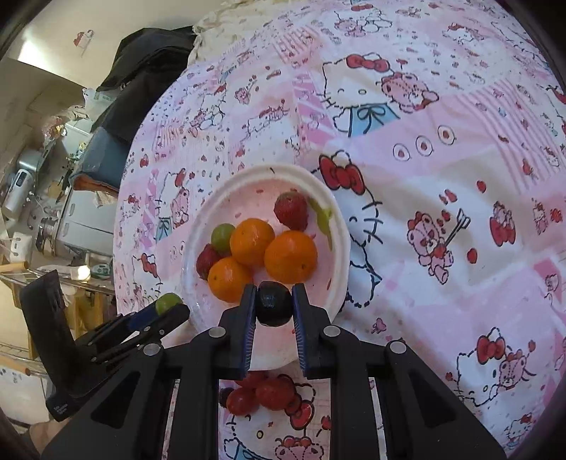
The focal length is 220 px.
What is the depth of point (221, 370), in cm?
6.4
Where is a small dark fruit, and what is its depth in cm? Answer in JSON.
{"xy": [273, 306], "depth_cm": 10.8}
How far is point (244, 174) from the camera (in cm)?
23.0
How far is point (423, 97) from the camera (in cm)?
13.1
